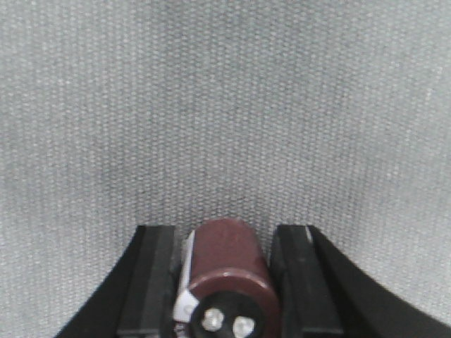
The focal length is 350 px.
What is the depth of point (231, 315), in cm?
8.8
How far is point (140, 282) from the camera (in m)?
0.09
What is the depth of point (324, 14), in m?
0.12
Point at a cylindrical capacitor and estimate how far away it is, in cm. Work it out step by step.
Location: (227, 299)
Opposite edges: (180, 278), (270, 278)
Span in the image = 270 − 180 = 90 px
Actual span ≈ 2.4 cm
Distance = focal length × actual span / span in the image = 350 × 2.4 / 90 = 9.3 cm
